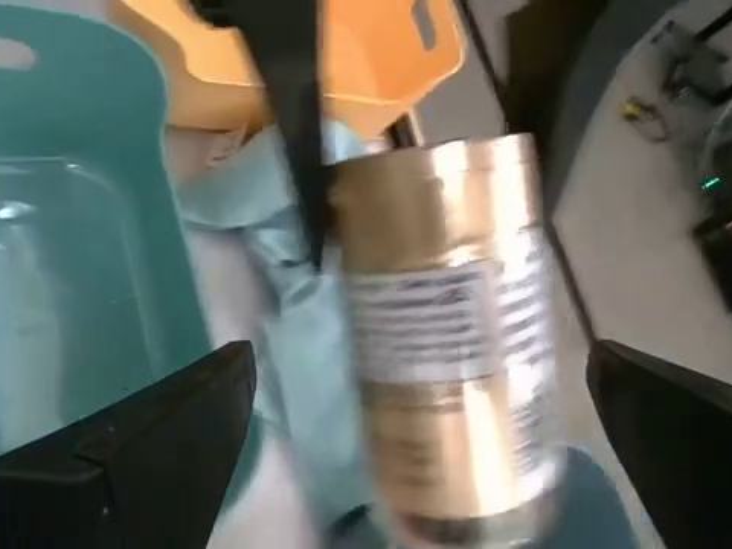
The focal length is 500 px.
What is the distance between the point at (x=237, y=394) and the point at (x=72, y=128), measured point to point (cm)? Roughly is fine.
31 centimeters
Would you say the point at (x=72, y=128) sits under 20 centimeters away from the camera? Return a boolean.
false
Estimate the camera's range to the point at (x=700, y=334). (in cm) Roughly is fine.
212 centimeters
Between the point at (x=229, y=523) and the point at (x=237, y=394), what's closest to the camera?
the point at (x=237, y=394)
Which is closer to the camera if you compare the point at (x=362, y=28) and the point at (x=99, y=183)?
the point at (x=99, y=183)
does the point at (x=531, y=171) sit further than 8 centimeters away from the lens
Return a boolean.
true
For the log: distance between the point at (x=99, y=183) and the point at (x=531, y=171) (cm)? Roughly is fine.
33 centimeters
